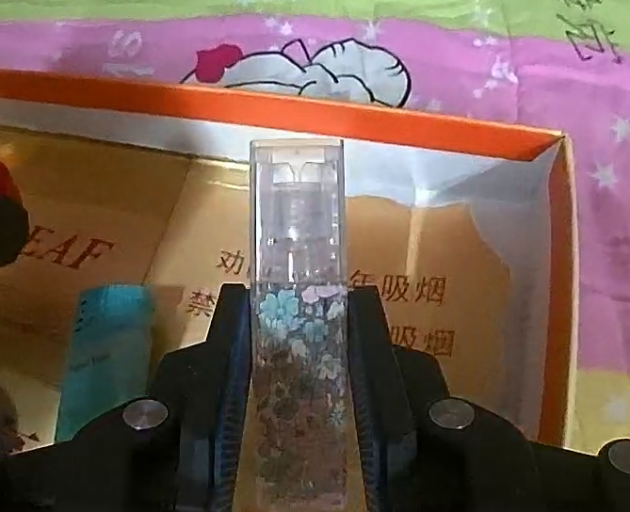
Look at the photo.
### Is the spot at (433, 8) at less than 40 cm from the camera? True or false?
true

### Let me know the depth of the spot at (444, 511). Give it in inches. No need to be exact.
3

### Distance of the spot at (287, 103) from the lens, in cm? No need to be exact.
15

